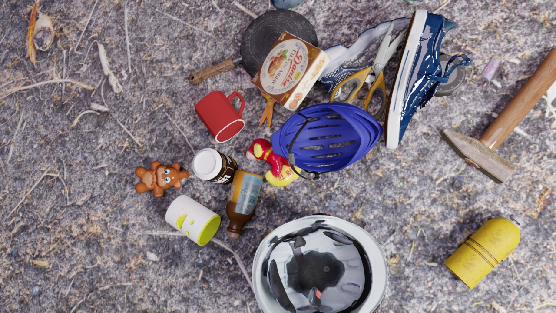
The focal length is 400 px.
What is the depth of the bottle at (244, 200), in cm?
93.8
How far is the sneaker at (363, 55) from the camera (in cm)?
91.4
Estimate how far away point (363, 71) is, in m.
0.855
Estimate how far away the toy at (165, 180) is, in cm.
100.5
